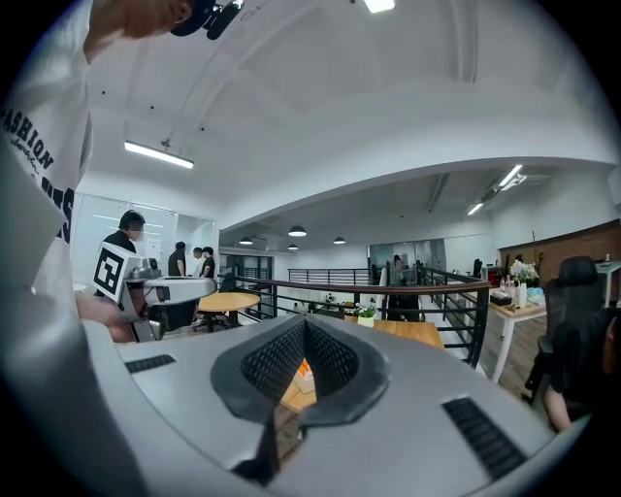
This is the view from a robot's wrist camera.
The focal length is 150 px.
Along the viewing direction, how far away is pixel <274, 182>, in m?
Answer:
2.466
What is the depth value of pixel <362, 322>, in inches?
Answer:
39.5
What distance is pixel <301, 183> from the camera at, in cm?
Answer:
206.9
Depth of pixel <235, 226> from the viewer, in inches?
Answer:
127.5
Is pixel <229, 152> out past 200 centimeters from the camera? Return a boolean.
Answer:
True
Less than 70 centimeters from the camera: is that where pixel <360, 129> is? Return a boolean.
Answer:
False
